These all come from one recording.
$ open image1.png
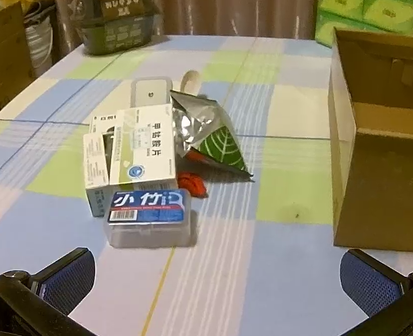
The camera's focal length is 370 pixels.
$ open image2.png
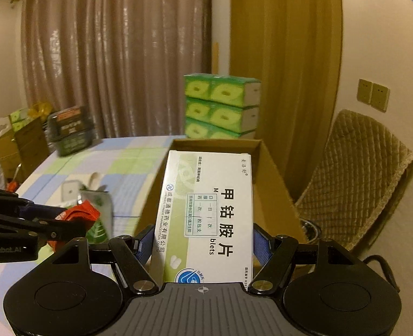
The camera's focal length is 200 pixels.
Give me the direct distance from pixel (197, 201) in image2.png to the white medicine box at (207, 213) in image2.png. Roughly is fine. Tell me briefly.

Looks like 10 millimetres.

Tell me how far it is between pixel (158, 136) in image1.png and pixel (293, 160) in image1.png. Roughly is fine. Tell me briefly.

About 170 millimetres.

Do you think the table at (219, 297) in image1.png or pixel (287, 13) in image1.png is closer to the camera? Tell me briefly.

Going with the table at (219, 297) in image1.png.

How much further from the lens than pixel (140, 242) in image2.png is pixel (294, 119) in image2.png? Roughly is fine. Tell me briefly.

Pixel (294, 119) in image2.png sits 682 millimetres further back.

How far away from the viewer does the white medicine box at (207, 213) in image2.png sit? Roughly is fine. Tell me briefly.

126 millimetres.

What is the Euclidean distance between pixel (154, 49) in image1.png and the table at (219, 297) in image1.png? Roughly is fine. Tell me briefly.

Straight line: 653 millimetres.

